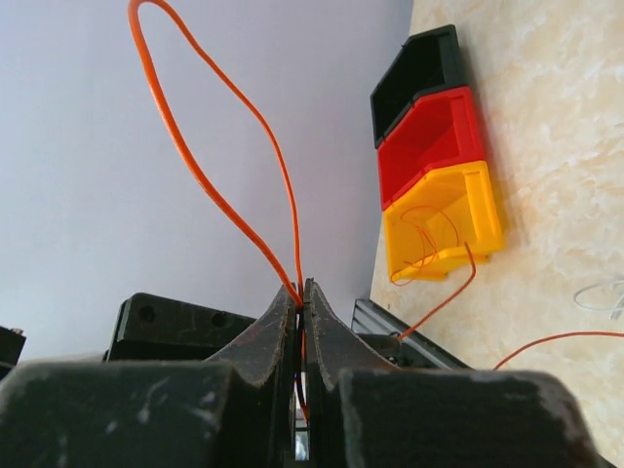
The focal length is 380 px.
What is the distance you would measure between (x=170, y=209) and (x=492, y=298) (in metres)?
0.575

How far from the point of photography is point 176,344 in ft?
0.560

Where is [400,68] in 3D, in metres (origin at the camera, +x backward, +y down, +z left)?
(-0.641, -0.284, -0.149)

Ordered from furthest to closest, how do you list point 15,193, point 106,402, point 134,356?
point 15,193, point 134,356, point 106,402

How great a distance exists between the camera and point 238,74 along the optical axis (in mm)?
731

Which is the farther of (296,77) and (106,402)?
(296,77)

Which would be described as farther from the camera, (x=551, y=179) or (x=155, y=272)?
(x=155, y=272)

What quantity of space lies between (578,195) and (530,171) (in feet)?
0.232

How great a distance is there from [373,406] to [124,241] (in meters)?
0.773

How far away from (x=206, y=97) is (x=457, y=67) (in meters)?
0.446

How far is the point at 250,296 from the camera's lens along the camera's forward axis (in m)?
0.800

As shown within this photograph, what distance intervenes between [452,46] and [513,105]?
14.9 centimetres

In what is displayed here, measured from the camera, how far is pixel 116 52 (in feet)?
2.194

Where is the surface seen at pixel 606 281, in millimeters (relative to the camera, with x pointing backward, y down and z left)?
(-355, 41, -277)

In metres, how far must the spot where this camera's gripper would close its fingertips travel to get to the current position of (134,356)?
0.088

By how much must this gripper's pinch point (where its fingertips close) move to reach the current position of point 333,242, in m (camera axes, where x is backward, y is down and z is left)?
(-0.685, -0.009, -0.052)

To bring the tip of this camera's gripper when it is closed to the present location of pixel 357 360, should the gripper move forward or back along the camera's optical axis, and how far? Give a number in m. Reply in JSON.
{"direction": "back", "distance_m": 0.073}

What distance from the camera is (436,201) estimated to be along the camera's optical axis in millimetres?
571

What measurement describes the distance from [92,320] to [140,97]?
428 millimetres

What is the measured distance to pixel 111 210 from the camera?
27.66 inches

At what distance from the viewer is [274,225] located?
792 millimetres

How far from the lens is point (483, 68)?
21.41 inches

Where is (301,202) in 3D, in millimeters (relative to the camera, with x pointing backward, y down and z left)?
(-801, -73, 21)

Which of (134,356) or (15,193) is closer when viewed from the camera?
(134,356)

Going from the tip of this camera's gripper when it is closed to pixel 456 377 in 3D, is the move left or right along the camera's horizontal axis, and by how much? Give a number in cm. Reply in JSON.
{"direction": "right", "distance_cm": 1.6}

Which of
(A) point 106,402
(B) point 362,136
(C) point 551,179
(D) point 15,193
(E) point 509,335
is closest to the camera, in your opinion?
(A) point 106,402

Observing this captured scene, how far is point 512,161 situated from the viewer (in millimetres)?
477
